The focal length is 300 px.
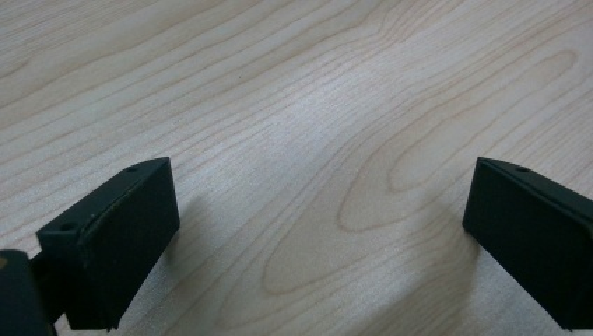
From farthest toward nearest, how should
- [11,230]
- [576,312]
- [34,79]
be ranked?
1. [34,79]
2. [11,230]
3. [576,312]

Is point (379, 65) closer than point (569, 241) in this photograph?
No

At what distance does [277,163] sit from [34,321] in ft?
0.259

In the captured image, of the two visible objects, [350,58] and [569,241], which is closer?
[569,241]

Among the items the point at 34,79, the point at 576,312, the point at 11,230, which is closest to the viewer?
the point at 576,312

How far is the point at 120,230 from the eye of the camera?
2.55 inches

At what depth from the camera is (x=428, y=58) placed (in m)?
0.136

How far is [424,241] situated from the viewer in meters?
0.102

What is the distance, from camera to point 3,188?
0.347 ft

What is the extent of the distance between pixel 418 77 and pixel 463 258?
76mm

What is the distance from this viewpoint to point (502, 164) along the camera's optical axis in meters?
0.082

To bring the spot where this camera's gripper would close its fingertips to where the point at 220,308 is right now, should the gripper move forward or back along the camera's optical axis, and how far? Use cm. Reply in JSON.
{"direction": "back", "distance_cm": 2.0}

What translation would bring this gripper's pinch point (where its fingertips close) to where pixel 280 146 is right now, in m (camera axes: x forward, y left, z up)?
(0.004, 0.016, 0.010)

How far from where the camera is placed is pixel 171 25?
14.0cm

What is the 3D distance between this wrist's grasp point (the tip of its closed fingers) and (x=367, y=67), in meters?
0.055

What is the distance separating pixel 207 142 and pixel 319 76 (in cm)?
5.5

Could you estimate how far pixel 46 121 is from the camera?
0.117m

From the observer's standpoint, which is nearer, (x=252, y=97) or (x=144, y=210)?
(x=144, y=210)

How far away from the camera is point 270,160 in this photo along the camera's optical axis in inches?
4.45

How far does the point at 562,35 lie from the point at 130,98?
0.199 metres

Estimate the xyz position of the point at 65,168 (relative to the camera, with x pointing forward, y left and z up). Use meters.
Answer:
(0.109, 0.084, 0.000)

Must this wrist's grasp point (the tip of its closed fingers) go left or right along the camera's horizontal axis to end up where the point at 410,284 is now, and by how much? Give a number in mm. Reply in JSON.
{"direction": "right", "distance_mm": 26}

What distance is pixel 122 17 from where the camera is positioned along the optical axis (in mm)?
142

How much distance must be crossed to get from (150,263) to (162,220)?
0.011 metres

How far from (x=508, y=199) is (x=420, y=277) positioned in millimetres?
37

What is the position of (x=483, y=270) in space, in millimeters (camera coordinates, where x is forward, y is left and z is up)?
(99, -61, -34)

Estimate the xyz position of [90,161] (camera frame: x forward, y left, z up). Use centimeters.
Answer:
(11.1, 7.6, 0.2)
